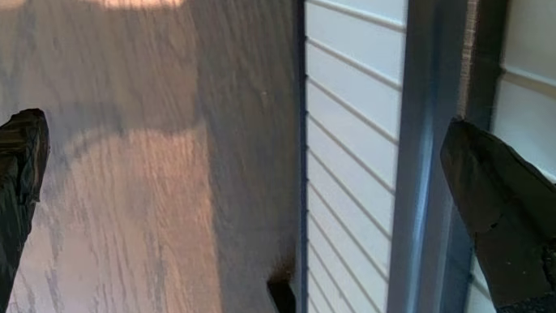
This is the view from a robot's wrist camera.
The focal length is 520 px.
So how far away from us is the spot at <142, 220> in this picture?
17.1 in

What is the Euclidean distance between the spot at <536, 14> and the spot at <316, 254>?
8.7 in

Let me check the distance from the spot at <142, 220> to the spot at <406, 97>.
12.6 in

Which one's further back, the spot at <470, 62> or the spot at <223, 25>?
the spot at <223, 25>

